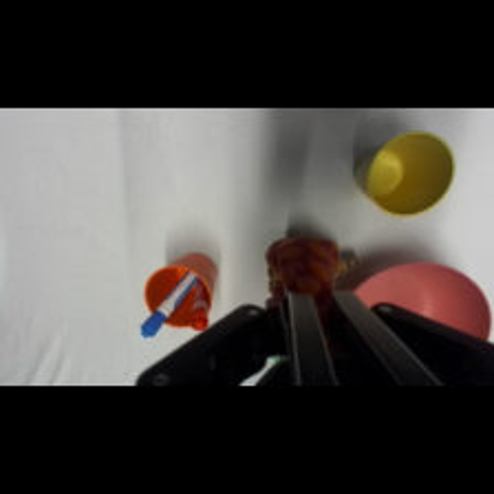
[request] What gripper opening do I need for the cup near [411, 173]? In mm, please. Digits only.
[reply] 97
